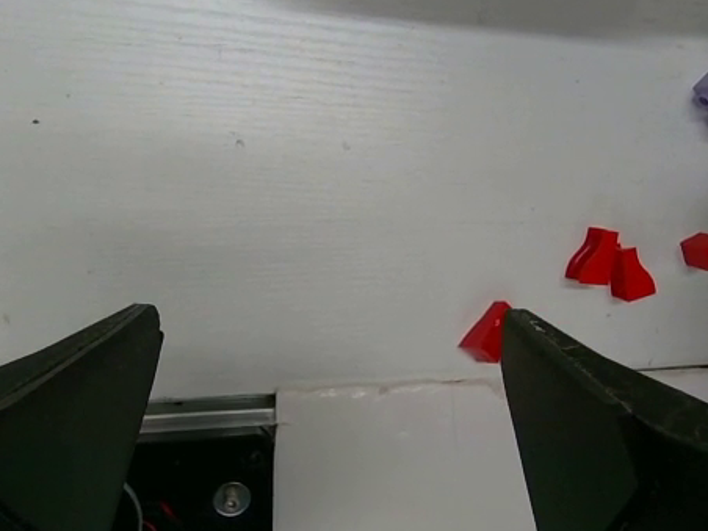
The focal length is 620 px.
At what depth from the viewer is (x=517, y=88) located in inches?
13.10

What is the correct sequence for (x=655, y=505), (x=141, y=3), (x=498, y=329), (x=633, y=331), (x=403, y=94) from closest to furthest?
(x=655, y=505) → (x=141, y=3) → (x=403, y=94) → (x=498, y=329) → (x=633, y=331)

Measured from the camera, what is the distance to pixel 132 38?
0.283 m

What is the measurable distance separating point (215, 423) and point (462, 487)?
0.154m

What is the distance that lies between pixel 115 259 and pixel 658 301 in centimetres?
31.9

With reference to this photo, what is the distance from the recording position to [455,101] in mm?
326

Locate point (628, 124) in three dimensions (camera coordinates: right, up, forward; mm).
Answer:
(159, 82, 353)

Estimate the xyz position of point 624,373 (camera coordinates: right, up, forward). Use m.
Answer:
(0.044, -0.018, 0.100)

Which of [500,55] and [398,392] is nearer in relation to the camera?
[500,55]

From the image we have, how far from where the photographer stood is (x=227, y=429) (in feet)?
1.090

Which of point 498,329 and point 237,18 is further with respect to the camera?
point 498,329

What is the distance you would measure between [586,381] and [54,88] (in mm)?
272

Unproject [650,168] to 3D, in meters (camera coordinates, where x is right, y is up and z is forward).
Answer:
(0.176, 0.058, 0.363)

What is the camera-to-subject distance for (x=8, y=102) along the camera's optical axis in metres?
0.276

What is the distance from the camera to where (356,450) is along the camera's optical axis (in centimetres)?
35.0

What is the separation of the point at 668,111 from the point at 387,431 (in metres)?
0.248

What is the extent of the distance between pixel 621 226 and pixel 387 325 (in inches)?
6.02

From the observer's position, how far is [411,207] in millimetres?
332

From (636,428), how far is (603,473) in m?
0.014

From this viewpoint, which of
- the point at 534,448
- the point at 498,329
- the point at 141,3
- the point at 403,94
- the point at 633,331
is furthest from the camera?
the point at 633,331

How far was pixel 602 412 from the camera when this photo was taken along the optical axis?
0.090 metres

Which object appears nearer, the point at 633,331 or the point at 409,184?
the point at 409,184

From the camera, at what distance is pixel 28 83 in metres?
0.276
